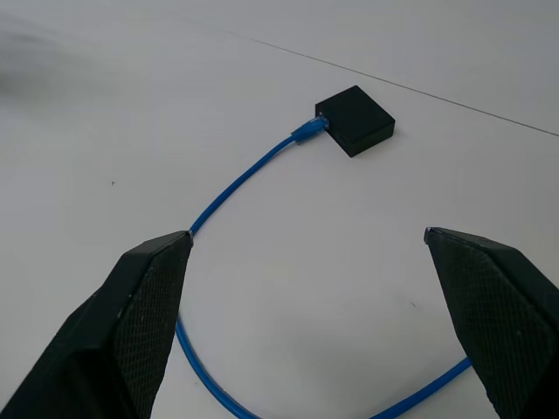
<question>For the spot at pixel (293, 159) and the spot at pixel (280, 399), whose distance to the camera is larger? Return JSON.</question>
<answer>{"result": "spot at pixel (293, 159)"}</answer>
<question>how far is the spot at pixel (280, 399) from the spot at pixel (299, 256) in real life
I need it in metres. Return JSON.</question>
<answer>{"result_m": 0.087}</answer>
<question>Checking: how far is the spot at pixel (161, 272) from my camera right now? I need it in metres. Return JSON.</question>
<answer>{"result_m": 0.076}</answer>
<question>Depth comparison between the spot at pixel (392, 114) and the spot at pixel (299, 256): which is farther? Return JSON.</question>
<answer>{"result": "spot at pixel (392, 114)"}</answer>
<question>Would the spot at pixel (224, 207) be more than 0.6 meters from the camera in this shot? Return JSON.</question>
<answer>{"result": false}</answer>
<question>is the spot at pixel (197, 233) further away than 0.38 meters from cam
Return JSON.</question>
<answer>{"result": false}</answer>
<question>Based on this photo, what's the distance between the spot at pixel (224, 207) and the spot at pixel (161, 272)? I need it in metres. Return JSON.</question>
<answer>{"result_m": 0.192}</answer>
